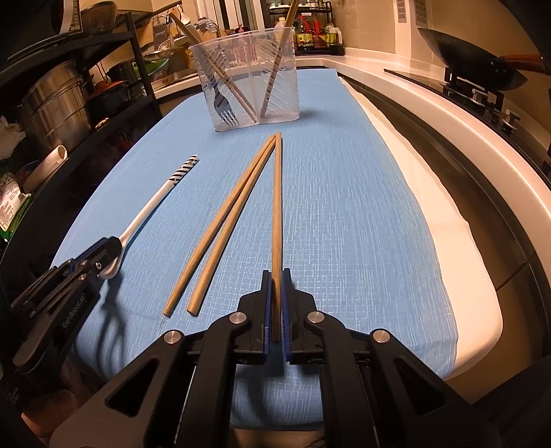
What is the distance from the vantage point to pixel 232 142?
27.1 cm

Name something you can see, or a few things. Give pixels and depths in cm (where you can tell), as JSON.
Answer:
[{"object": "spoon", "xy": [155, 203], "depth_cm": 20.0}, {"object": "clear utensil holder", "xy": [246, 79]}, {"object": "wooden chopstick", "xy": [276, 203], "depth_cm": 17.5}]

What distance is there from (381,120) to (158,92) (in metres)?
0.992

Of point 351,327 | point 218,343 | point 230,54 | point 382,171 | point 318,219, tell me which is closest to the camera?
point 218,343

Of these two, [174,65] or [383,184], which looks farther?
[174,65]

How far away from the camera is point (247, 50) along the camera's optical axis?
0.712ft

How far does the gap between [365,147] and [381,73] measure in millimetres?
353

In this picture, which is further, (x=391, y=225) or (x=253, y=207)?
(x=253, y=207)

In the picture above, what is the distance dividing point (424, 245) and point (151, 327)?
0.202 metres

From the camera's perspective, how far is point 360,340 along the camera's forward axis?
6.7 cm

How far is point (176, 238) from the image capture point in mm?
166

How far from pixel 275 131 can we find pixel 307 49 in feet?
3.758

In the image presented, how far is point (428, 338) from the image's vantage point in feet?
0.283

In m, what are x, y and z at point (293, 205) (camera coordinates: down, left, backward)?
(-0.017, -0.015, -0.172)

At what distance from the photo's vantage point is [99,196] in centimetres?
25.2

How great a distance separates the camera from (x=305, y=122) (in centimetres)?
28.8

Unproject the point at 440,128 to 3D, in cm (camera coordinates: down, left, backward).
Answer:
(-13.6, -23.1, -20.4)

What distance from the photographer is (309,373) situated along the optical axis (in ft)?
0.295
